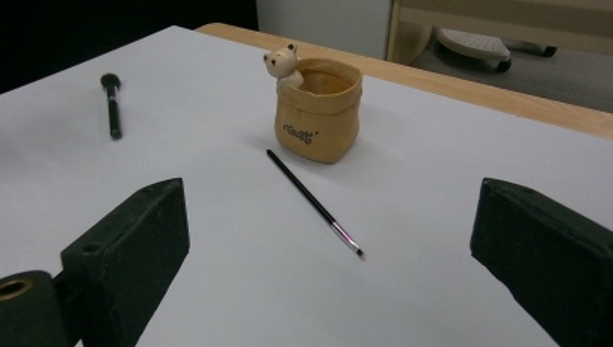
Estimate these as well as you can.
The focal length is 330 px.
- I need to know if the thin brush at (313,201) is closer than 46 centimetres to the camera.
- yes
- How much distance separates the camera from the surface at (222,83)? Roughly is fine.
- Its depth is about 45 centimetres.
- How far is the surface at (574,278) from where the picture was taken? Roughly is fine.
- Maybe 7 centimetres.
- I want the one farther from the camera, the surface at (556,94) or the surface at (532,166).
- That would be the surface at (556,94).
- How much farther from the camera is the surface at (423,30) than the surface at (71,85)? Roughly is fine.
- Something like 128 centimetres.
